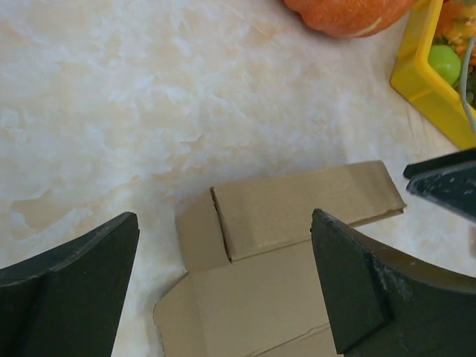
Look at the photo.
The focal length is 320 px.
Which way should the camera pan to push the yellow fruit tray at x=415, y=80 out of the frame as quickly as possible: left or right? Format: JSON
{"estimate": "left"}

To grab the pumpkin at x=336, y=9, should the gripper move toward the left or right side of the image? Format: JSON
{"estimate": "right"}

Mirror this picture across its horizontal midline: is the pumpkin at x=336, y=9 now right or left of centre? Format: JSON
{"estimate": "right"}

